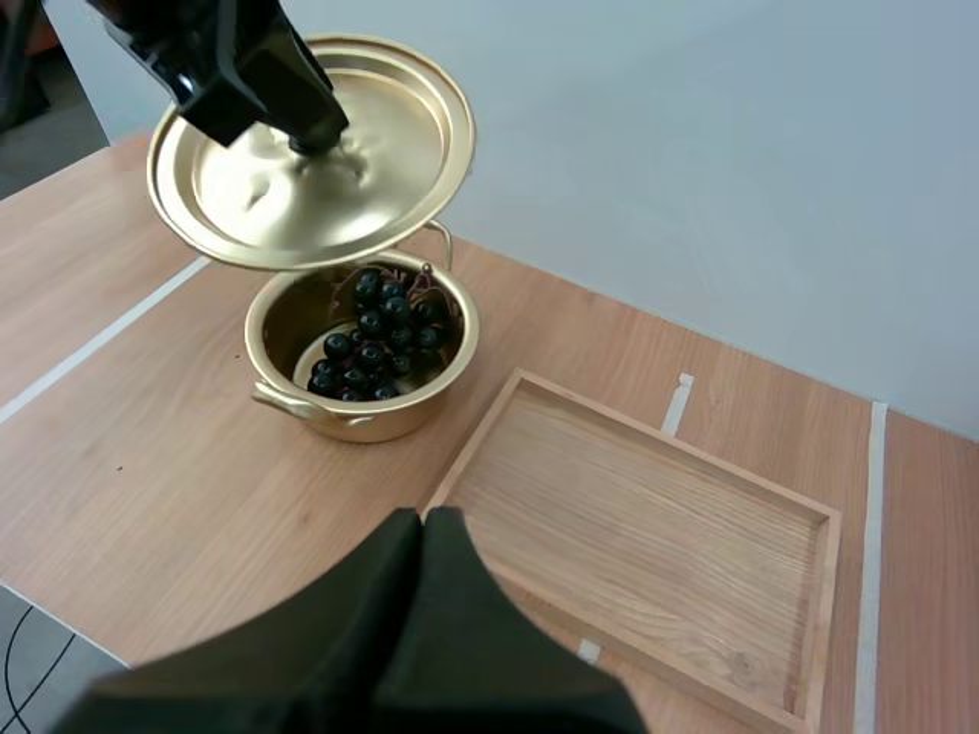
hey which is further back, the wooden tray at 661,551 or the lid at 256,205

The wooden tray is deeper.

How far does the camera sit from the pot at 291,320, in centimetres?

It's 46.1 centimetres away.

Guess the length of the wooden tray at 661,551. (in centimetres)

That's around 25.9 centimetres.

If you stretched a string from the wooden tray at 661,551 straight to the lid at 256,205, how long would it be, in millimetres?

Looks like 331 millimetres.

